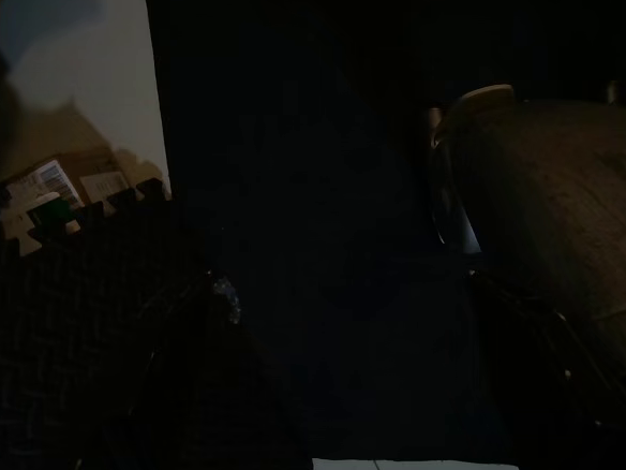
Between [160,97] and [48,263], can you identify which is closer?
[48,263]

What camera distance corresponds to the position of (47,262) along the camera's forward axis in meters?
0.445

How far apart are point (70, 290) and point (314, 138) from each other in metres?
0.362

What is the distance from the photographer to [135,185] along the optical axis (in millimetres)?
627

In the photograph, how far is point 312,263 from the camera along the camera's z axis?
68.4 centimetres

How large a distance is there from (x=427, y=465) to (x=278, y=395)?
0.318 m

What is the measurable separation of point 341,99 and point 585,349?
57.0 centimetres

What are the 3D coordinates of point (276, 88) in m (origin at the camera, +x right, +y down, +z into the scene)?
(-0.052, -0.203, 0.605)

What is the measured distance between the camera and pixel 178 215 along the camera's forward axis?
645 mm

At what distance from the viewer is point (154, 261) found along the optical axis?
57.9 centimetres

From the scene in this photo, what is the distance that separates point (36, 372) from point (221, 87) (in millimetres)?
412

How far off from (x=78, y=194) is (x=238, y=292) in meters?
0.287

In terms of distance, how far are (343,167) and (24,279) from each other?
41.2cm

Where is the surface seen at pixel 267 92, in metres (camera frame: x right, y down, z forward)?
(-0.064, -0.197, 0.607)

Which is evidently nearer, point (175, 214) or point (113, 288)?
point (113, 288)

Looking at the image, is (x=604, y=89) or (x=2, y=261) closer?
(x=2, y=261)

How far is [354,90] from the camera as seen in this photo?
0.601m

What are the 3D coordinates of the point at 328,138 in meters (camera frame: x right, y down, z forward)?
(0.021, -0.136, 0.620)

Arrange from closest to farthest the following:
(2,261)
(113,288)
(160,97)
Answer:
(2,261), (113,288), (160,97)

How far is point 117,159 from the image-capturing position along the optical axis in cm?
62.0

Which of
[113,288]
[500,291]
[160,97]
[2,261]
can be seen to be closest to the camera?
[500,291]

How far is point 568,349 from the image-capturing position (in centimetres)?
7.4

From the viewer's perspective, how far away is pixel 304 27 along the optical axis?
0.581m
